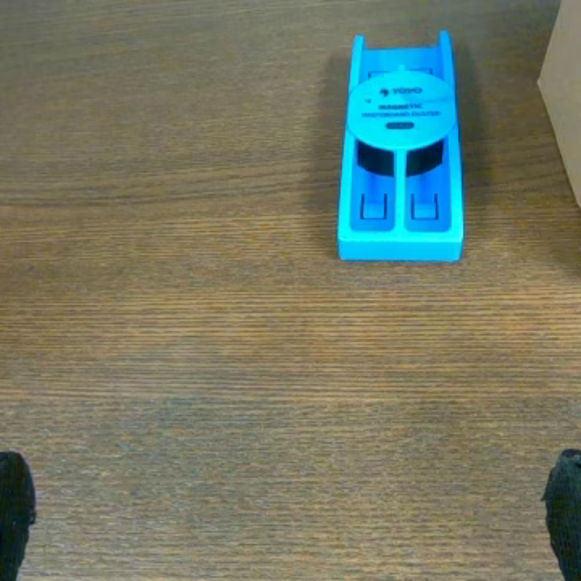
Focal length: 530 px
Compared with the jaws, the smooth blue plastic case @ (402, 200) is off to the right.
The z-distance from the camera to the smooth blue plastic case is 23 cm.
